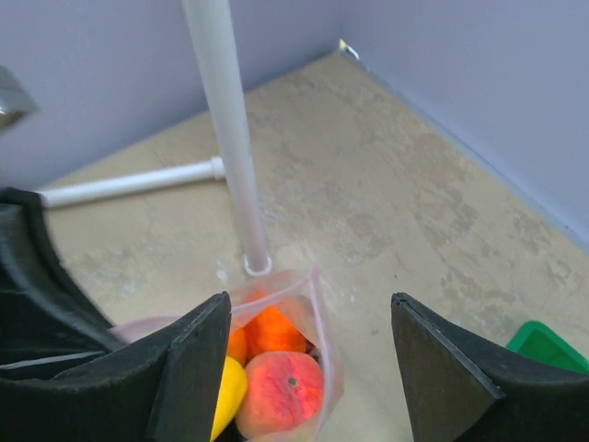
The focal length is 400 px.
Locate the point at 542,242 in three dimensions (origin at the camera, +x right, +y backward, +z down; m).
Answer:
(0.372, -0.576, 0.032)

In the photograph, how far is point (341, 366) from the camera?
1.581 ft

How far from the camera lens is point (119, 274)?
1.803 ft

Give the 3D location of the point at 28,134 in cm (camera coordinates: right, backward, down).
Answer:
(-37.8, -58.9, -12.3)

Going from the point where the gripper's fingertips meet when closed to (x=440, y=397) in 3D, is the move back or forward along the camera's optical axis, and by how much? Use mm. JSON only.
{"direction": "back", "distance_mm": 59}

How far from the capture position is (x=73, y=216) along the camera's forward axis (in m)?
0.60

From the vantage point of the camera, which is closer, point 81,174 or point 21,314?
point 21,314

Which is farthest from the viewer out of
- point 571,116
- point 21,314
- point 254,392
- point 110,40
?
point 110,40

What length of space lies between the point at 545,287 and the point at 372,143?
1.132 ft

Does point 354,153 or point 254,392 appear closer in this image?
point 254,392

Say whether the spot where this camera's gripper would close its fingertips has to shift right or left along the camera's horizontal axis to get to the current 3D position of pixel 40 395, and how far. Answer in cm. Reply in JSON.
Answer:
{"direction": "left", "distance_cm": 3.6}

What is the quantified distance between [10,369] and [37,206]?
8.2cm

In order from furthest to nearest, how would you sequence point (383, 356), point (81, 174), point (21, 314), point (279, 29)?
point (279, 29) → point (81, 174) → point (383, 356) → point (21, 314)

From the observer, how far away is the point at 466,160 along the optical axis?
0.66m

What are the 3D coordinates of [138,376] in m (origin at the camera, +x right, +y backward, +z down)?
(-0.027, -0.071, 0.027)

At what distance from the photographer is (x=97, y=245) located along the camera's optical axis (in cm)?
57.4

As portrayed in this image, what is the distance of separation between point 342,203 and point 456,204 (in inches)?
7.06

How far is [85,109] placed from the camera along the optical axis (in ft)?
2.01

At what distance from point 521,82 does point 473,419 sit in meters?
0.62

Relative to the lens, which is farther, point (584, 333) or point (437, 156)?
point (437, 156)

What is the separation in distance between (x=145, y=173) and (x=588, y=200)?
657 mm

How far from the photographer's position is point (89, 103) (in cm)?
61.1

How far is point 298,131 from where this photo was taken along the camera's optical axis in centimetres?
69.2

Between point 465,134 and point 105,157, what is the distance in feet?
1.99

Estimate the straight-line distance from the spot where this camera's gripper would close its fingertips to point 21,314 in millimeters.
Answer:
147

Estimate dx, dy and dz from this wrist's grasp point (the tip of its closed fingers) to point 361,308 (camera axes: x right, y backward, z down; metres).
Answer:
(0.082, -0.375, 0.088)

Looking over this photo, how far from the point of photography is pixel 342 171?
0.65m
